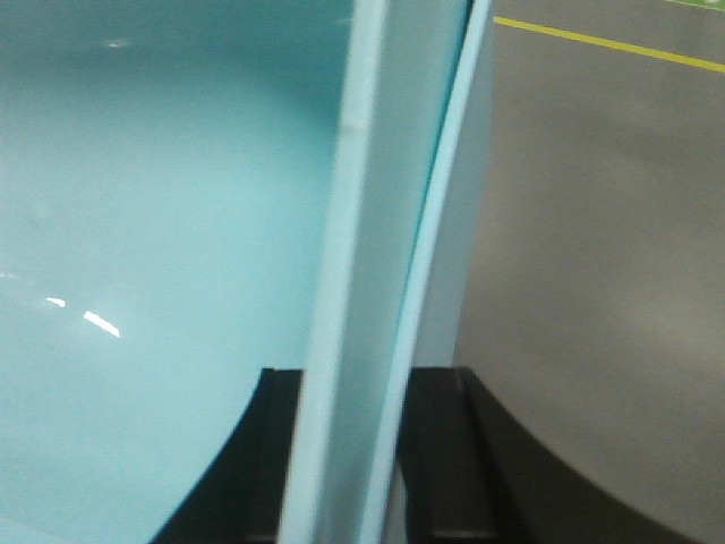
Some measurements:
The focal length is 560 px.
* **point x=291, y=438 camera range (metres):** 0.087
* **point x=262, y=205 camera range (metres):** 0.213
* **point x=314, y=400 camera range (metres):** 0.078
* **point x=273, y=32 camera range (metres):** 0.197
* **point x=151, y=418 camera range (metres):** 0.208
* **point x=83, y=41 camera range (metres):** 0.207
